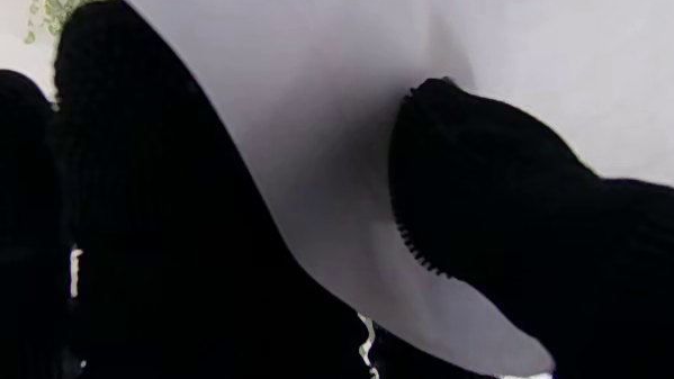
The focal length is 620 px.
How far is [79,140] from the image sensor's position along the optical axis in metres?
0.08

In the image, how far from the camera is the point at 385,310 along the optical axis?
0.10 meters

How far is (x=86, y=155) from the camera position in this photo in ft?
0.25

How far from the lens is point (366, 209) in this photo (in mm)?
102

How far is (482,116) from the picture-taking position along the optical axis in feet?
0.30

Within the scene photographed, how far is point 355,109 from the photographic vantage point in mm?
100

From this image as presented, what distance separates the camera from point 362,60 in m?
0.10

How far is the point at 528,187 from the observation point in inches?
3.08

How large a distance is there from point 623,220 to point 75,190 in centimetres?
6.4

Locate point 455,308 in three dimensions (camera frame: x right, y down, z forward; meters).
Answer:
(0.020, 0.021, 0.113)

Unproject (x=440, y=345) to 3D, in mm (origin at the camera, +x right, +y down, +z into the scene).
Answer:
(17, 27, 111)

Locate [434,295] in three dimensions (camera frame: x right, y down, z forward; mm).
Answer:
(16, 18, 111)

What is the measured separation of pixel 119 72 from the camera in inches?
2.98
